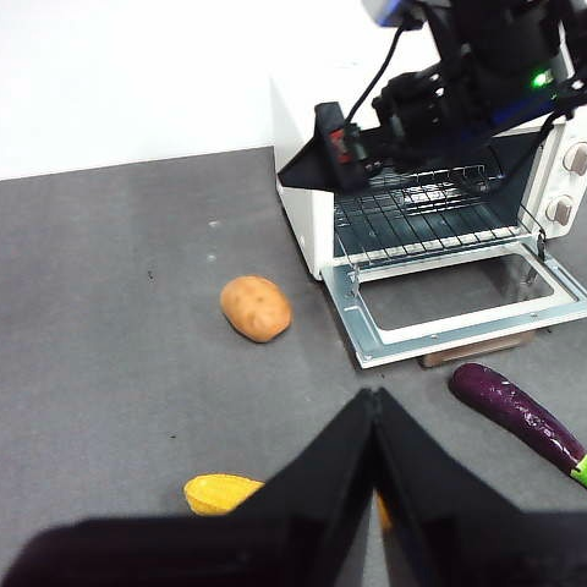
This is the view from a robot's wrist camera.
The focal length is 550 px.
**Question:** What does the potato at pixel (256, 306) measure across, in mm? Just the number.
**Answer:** 63

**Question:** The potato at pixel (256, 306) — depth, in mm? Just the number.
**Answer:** 591

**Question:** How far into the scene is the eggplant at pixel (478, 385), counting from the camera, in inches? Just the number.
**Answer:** 21.9

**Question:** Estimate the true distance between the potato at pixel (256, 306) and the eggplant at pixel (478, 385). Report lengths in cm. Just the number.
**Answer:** 24.6

